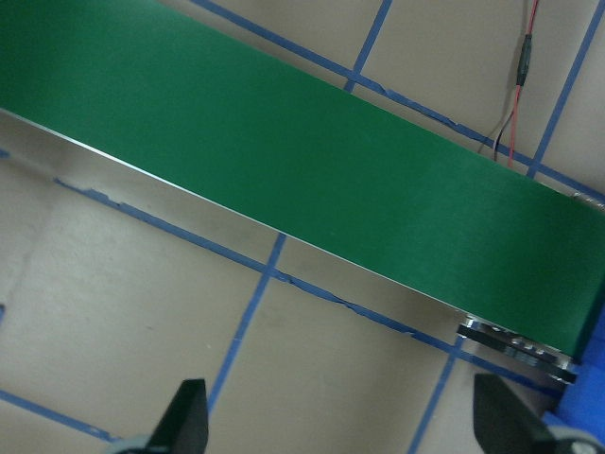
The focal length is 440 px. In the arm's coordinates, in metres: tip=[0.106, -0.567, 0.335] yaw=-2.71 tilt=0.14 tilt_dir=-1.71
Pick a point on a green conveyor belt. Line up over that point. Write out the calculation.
Green conveyor belt: at (129, 78)
Spot straight below the gripper: (293, 287)
Gap right in the image ≈ -0.154 m
Gap up in the image ≈ 0.206 m
Image right, in the arm's axes = (cos(yaw), sin(yaw)) = (cos(-2.71), sin(-2.71)) = (-0.908, -0.418)
Image up, in the arm's axes = (-sin(yaw), cos(yaw)) = (0.418, -0.908)
Move = gap right · image right + gap up · image up = -0.154 · (-0.908, -0.418) + 0.206 · (0.418, -0.908) = (0.226, -0.123) m
New position = tip + move = (0.106, -0.567) + (0.226, -0.123) = (0.332, -0.690) m
Distance to move = √(0.226² + (-0.123)²) = 0.257 m
Lined up to begin with (within 0.02 m)? 0.257 ≥ 0.02, so no
